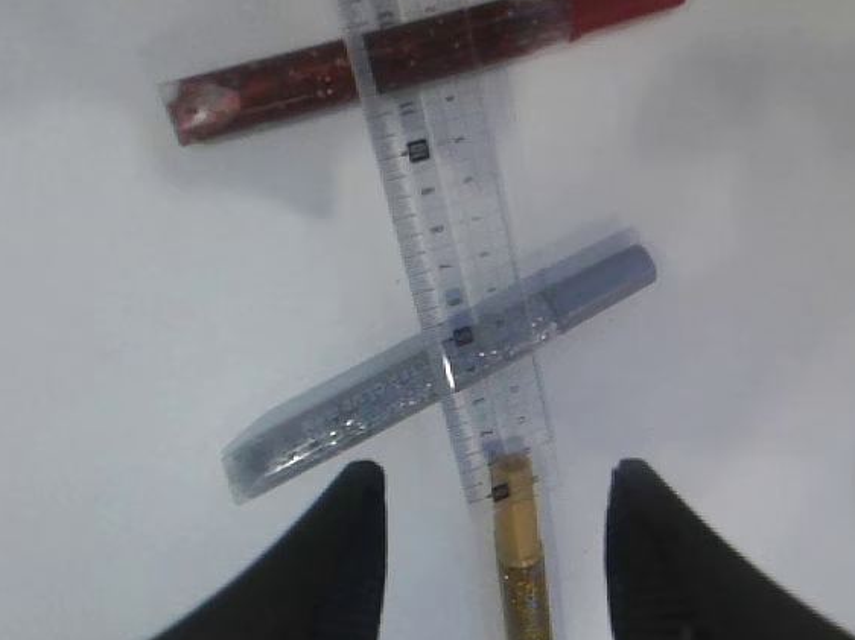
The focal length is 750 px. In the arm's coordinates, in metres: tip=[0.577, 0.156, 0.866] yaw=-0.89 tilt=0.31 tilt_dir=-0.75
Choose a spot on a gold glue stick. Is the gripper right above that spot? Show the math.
Gold glue stick: at (522, 586)
Spot straight below the gripper: (389, 325)
Error right in the picture ≈ 0.037 m
Error up in the picture ≈ -0.085 m
Picture right, in the arm's axes = (cos(yaw), sin(yaw)) = (cos(-0.89), sin(-0.89)) = (0.629, -0.777)
Picture up, in the arm's axes = (-sin(yaw), cos(yaw)) = (0.777, 0.629)
Move = error right × picture right + error up × picture up = 0.037 × (0.629, -0.777) + (-0.085) × (0.777, 0.629) = (-0.043, -0.082) m
New position = tip + move = (0.577, 0.156) + (-0.043, -0.082) = (0.534, 0.074) m
Distance to move = √((-0.043)² + (-0.082)²) = 0.093 m
Lined up (within 0.02 m)? 0.093 ≥ 0.02, so no
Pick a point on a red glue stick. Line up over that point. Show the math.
Red glue stick: at (423, 60)
Spot straight below the gripper: (389, 325)
Error right in the picture ≈ 0.010 m
Error up in the picture ≈ 0.069 m
Picture right, in the arm's axes = (cos(yaw), sin(yaw)) = (cos(-0.89), sin(-0.89)) = (0.629, -0.777)
Picture up, in the arm's axes = (-sin(yaw), cos(yaw)) = (0.777, 0.629)
Move = error right × picture right + error up × picture up = 0.010 × (0.629, -0.777) + 0.069 × (0.777, 0.629) = (0.060, 0.036) m
New position = tip + move = (0.577, 0.156) + (0.060, 0.036) = (0.637, 0.192) m
Distance to move = √(0.060² + 0.036²) = 0.070 m
Lined up to begin with (within 0.02 m)? 0.070 ≥ 0.02, so no
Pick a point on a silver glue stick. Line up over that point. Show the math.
Silver glue stick: at (438, 371)
Spot straight below the gripper: (389, 325)
Error right in the picture ≈ 0.013 m
Error up in the picture ≈ -0.011 m
Picture right, in the arm's axes = (cos(yaw), sin(yaw)) = (cos(-0.89), sin(-0.89)) = (0.629, -0.777)
Picture up, in the arm's axes = (-sin(yaw), cos(yaw)) = (0.777, 0.629)
Move = error right × picture right + error up × picture up = 0.013 × (0.629, -0.777) + (-0.011) × (0.777, 0.629) = (0.000, -0.017) m
New position = tip + move = (0.577, 0.156) + (0.000, -0.017) = (0.577, 0.139) m
Distance to move = √(0.000² + (-0.017)²) = 0.017 m
Lined up to begin with (within 0.02 m)? 0.017 < 0.02, so yes
